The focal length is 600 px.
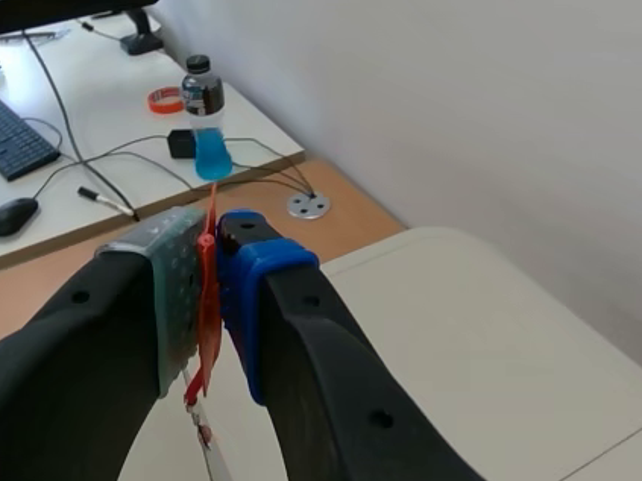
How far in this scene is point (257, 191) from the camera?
1046mm

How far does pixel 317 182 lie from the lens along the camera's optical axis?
3.480 feet

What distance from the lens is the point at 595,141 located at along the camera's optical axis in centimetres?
61.6

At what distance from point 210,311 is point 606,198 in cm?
59.9

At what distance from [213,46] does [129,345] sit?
1.40 metres

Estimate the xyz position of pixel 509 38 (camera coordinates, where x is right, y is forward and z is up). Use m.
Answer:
(0.205, 0.658, 0.221)

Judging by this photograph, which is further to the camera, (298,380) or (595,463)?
(595,463)

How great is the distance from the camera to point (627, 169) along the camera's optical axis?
0.60 meters

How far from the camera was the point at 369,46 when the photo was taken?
2.879 ft

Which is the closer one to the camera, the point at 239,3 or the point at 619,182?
the point at 619,182

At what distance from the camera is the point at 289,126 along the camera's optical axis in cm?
120.3

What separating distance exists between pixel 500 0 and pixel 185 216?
62.8 centimetres

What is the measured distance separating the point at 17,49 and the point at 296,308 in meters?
1.74

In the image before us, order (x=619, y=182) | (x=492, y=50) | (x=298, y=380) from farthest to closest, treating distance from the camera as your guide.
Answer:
1. (x=492, y=50)
2. (x=619, y=182)
3. (x=298, y=380)

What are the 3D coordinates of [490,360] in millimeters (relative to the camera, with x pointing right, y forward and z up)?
(139, 505, -98)

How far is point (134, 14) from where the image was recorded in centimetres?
148.6

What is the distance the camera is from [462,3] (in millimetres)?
697

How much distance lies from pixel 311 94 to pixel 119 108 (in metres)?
0.47

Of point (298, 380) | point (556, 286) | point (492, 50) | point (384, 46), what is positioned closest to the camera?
point (298, 380)

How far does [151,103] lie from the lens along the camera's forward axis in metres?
1.26

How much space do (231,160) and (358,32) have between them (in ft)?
1.09

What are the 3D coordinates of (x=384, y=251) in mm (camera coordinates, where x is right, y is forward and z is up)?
(63, 604, -10)

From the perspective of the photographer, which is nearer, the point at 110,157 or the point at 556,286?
the point at 556,286
